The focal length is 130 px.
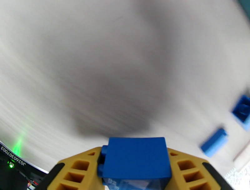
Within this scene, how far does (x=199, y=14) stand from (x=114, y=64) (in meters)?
0.07

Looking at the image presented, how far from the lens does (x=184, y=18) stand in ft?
0.24

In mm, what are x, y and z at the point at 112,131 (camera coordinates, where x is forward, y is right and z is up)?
(105, -13, -32)

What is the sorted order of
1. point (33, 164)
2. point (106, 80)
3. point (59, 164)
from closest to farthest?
point (59, 164)
point (106, 80)
point (33, 164)

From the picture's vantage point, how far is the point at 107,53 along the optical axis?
0.08 metres

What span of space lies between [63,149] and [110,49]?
99mm

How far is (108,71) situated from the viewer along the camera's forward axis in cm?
8.2

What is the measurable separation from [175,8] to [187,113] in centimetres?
9.1

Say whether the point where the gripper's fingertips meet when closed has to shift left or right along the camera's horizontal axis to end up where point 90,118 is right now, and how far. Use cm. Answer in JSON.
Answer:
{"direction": "left", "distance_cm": 3.1}

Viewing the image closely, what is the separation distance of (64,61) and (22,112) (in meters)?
0.06

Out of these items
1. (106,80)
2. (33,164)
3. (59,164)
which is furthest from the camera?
(33,164)

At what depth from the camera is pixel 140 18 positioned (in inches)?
2.77

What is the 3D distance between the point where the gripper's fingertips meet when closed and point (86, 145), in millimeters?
44

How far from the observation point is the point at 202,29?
0.08 metres

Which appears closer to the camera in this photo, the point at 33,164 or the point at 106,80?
the point at 106,80

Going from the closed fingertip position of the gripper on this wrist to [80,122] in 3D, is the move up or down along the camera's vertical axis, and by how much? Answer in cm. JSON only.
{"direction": "up", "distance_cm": 2.6}

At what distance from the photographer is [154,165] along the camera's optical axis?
66 mm

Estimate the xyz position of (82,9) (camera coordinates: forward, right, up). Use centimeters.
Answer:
(6.1, -2.7, 4.9)

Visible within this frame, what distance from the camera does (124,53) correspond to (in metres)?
0.08

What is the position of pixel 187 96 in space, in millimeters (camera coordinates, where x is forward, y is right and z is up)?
(104, 50, -3)

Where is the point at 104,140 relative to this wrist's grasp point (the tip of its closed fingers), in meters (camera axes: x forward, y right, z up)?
(0.017, -0.023, 0.008)

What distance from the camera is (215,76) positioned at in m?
0.10

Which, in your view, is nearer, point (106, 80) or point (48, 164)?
point (106, 80)

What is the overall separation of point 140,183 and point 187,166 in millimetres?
30

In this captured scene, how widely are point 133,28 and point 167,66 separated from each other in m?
0.04

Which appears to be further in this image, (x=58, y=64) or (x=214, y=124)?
(x=214, y=124)

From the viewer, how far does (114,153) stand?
74 mm
